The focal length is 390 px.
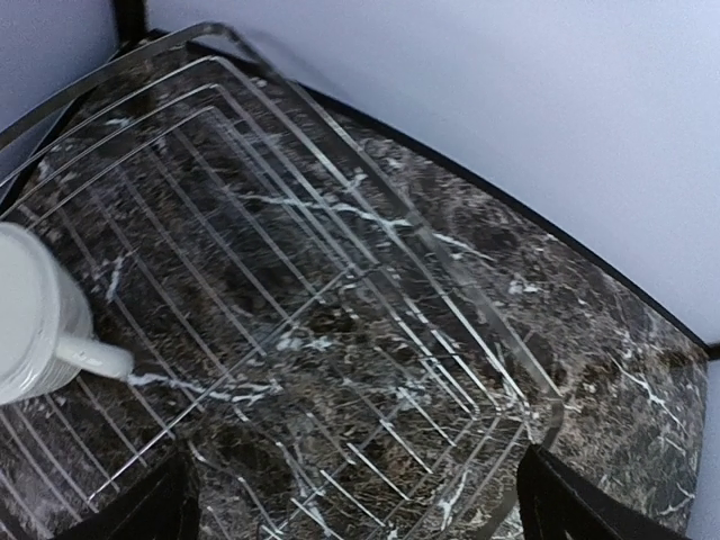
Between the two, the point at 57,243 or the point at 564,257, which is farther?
the point at 564,257

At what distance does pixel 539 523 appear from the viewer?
0.250 ft

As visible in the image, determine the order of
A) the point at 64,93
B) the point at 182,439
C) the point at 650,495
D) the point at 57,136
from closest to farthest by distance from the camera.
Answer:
the point at 64,93
the point at 182,439
the point at 57,136
the point at 650,495

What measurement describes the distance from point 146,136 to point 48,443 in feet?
0.915

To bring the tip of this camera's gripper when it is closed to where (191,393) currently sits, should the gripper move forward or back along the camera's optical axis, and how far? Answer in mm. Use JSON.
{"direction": "forward", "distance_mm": 175}

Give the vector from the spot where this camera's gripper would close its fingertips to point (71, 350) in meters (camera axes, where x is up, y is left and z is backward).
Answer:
(0.013, 0.148, -0.069)

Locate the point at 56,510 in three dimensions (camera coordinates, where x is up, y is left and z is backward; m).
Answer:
(-0.187, 0.230, -0.200)

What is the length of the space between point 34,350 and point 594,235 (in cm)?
59.3

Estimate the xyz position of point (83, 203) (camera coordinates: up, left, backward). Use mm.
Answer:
(59, 231, -275)

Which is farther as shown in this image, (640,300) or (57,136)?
(640,300)

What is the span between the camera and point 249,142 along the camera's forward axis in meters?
0.341

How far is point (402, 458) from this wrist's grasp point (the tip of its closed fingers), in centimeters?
24.2

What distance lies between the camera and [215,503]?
0.247 meters

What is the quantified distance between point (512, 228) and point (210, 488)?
0.402 m

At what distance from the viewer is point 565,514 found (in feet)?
0.213

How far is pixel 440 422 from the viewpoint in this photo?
1.069 feet

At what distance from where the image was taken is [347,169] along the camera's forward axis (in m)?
0.367

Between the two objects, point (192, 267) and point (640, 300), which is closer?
point (192, 267)

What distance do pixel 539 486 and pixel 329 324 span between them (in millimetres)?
249

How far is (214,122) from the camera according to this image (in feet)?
1.099

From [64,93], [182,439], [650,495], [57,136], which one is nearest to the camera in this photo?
[64,93]

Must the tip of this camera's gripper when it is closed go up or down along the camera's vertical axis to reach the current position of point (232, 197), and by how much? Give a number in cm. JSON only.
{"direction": "up", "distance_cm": 11.8}

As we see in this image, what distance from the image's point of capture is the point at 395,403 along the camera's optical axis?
318mm

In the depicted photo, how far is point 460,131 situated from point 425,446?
0.323 meters

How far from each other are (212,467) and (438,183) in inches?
13.58

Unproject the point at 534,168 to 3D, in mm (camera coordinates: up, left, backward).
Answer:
(119, -213, -402)

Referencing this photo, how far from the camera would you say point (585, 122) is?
0.318 meters
